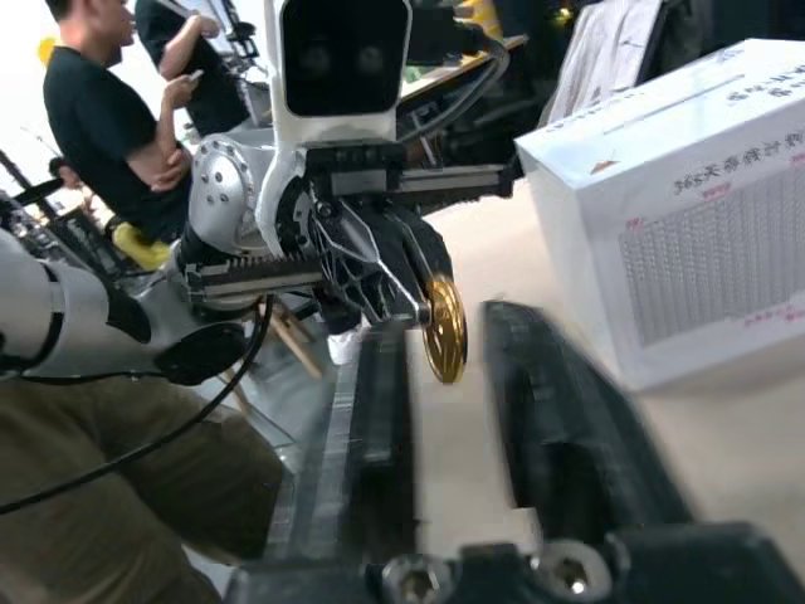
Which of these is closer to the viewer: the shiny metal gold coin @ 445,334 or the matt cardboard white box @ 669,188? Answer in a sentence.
When the shiny metal gold coin @ 445,334 and the matt cardboard white box @ 669,188 are compared by distance to the camera, the closer is the shiny metal gold coin.
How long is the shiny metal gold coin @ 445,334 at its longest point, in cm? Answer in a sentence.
Measured along its longest side, the shiny metal gold coin @ 445,334 is about 2.5 centimetres.
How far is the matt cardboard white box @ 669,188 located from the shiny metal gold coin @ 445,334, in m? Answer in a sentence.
In the real scene, the matt cardboard white box @ 669,188 and the shiny metal gold coin @ 445,334 are separated by 0.203 metres, point to point.
